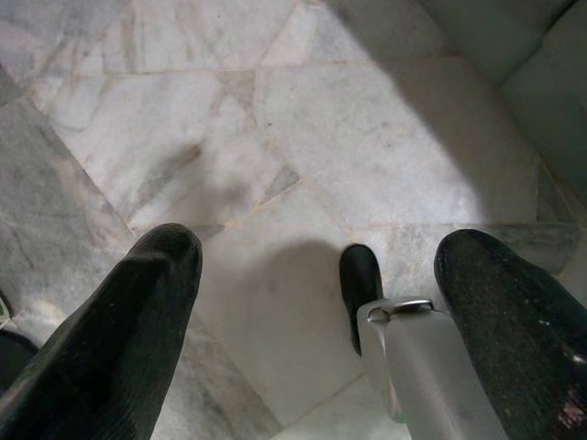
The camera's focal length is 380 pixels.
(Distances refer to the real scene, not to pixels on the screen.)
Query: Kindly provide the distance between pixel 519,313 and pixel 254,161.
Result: 0.635 m
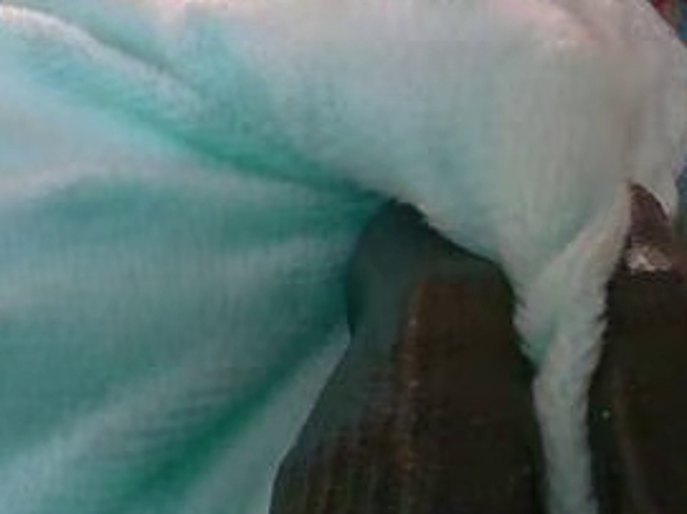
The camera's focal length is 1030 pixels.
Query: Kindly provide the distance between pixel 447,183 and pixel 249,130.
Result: 0.028 m
